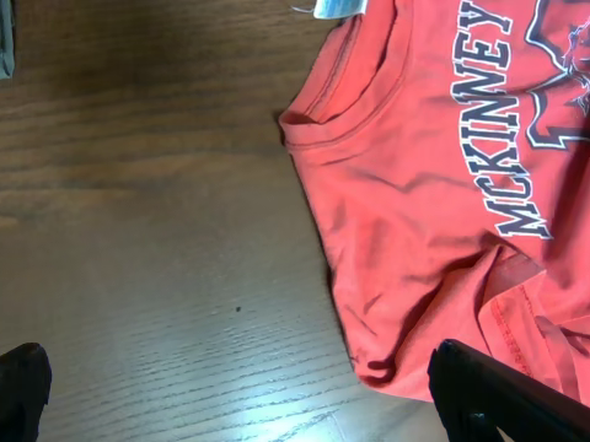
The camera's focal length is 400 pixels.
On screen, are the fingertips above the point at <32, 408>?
Yes
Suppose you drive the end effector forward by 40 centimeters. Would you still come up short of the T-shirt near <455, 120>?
No
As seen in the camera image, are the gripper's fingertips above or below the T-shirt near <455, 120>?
Below
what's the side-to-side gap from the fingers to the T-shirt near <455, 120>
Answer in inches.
Right: 6.1 inches
